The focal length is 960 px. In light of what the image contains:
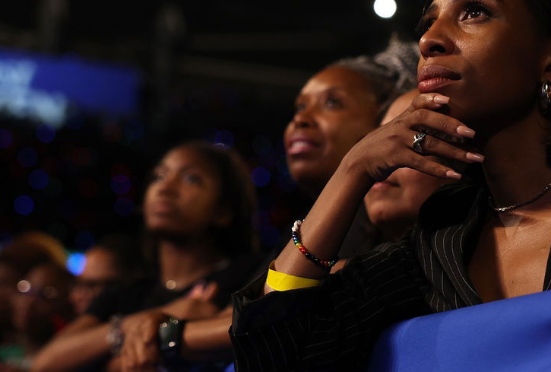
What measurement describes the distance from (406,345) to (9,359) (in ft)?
8.98

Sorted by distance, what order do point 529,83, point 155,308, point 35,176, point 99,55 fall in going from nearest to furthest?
point 529,83 → point 155,308 → point 35,176 → point 99,55

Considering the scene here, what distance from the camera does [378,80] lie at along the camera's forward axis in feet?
7.35

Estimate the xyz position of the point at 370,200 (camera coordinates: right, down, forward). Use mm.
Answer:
(184, 28, 1875)

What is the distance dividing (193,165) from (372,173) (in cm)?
136

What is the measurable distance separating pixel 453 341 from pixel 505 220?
0.89 ft

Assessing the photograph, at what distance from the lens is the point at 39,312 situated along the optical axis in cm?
343

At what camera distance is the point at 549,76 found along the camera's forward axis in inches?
52.5

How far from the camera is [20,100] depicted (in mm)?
8299

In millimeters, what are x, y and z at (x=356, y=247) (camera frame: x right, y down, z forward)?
(169, 129, 2019)

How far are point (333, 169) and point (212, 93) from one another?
8142 mm

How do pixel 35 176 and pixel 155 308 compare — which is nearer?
pixel 155 308

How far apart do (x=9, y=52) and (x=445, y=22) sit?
24.4 feet

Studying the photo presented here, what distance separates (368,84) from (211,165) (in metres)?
0.61

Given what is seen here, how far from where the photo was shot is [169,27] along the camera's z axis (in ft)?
33.0

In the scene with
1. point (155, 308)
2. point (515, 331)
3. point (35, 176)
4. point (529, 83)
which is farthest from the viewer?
point (35, 176)

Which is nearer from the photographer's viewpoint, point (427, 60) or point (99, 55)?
point (427, 60)

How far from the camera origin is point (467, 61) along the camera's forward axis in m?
1.30

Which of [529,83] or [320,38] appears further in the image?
[320,38]

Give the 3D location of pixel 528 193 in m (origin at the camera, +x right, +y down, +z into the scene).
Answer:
(0.35, 0.01, 1.35)

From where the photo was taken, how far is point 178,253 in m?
2.57

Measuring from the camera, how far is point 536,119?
4.41 feet

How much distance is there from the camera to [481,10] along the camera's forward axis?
1.35 metres
